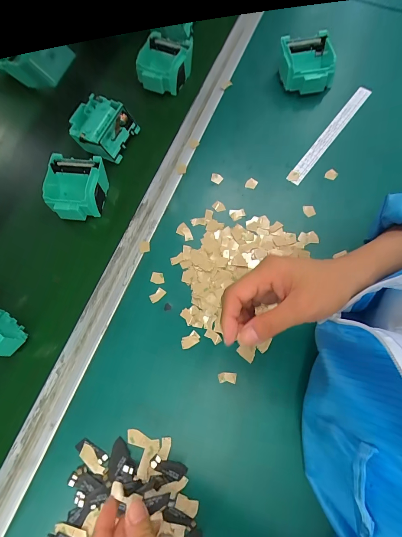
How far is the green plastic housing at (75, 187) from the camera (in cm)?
40.3
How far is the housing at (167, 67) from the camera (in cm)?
46.6
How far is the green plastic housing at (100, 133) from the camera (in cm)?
43.2
